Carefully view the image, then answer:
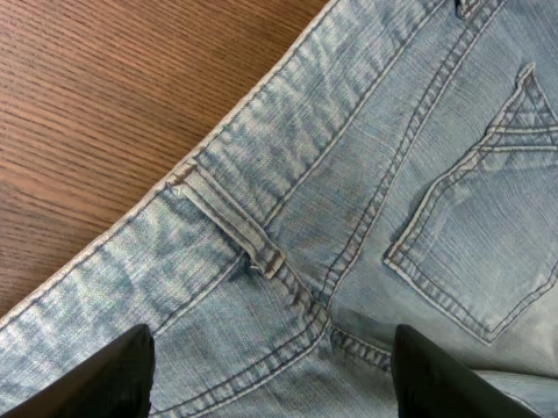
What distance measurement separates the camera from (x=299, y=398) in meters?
0.200

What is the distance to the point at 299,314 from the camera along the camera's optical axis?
0.617 ft

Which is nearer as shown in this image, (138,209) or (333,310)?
(138,209)

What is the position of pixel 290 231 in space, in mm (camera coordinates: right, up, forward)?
(5, -11, 182)

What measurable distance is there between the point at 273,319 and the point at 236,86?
111 millimetres

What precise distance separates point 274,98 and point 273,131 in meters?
0.015

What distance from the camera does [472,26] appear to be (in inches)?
7.67

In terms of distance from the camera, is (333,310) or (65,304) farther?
(333,310)

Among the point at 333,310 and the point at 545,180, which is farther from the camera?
the point at 545,180

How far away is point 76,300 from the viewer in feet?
0.509

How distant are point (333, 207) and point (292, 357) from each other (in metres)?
0.079

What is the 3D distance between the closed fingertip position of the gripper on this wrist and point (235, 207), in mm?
83

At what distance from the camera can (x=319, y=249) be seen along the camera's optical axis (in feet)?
0.619

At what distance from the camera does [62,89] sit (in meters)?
0.141

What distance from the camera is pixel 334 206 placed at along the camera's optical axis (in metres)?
0.187

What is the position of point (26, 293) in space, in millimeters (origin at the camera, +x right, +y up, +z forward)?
(-101, -34, 149)

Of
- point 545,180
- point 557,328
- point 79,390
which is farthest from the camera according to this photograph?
point 557,328

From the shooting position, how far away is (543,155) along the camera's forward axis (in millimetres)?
227

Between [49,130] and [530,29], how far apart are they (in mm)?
246

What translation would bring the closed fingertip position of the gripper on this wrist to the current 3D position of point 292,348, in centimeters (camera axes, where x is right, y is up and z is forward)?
(0.8, -3.7, 9.4)

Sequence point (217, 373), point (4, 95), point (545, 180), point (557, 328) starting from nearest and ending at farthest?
point (4, 95), point (217, 373), point (545, 180), point (557, 328)

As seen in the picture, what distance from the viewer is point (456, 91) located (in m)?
0.199

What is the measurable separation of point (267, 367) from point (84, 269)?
0.099 metres

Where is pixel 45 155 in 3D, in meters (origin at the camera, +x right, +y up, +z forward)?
(-0.089, 0.021, 0.143)

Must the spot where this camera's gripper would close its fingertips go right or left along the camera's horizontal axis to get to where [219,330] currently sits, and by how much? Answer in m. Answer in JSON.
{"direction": "left", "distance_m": 0.027}

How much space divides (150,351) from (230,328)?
0.293 feet

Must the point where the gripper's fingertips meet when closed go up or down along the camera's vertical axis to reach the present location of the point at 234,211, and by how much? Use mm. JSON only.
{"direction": "up", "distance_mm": 33}
